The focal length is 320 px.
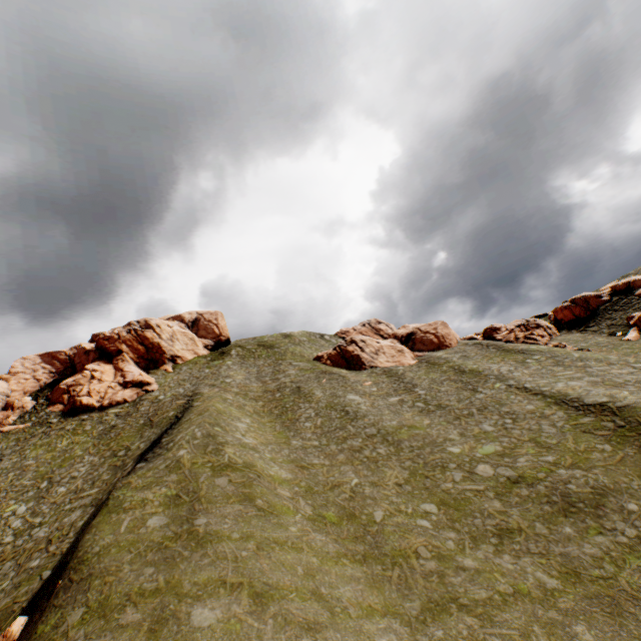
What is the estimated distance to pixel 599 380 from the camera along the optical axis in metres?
32.4

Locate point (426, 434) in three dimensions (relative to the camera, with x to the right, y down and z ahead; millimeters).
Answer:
(9901, 10652, 30031)

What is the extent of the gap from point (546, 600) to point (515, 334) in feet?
144

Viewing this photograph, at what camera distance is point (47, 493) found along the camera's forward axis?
3158cm

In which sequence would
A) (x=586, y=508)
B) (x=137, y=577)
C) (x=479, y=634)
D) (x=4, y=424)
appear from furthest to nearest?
(x=4, y=424) > (x=586, y=508) > (x=137, y=577) > (x=479, y=634)

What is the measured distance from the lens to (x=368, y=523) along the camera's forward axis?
20453mm

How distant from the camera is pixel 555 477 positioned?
850 inches

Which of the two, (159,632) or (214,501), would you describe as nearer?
(159,632)

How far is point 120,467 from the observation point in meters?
32.6

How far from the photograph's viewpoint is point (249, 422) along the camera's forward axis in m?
34.8

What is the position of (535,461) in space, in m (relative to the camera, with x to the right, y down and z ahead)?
(15.78, 10.34, 23.55)

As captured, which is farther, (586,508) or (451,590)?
(586,508)

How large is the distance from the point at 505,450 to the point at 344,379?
81.6 ft

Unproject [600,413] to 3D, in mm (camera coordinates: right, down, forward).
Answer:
(22914, 7583, 26234)

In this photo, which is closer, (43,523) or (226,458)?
(226,458)

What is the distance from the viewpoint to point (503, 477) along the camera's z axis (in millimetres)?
22750

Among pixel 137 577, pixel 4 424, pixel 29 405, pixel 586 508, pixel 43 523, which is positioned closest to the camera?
pixel 137 577

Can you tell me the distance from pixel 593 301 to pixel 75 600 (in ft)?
247

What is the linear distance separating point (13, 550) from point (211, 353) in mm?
42954

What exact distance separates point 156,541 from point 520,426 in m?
28.8

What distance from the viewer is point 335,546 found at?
60.9 feet

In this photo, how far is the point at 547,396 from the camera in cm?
3103

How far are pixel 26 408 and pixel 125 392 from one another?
46.6ft
